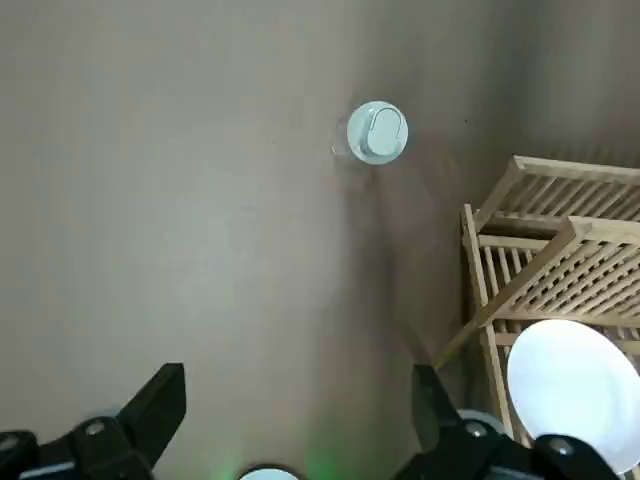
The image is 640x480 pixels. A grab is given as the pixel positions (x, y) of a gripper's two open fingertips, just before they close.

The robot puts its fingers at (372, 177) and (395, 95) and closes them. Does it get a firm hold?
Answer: Yes

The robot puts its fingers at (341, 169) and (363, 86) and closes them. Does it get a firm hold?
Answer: No

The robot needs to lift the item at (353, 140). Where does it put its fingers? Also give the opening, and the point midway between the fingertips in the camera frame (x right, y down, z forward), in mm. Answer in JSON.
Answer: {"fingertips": [[366, 91], [386, 172]], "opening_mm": 81, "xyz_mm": [54, -112, 384]}

